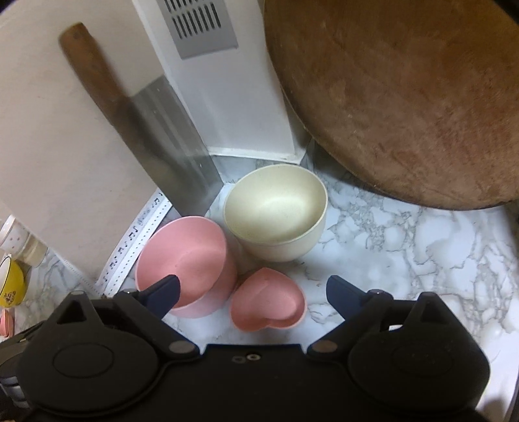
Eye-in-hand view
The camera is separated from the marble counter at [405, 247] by 0.239 metres.
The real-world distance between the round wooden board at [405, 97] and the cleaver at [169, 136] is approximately 0.256 metres.
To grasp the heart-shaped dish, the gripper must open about 0.074 metres.
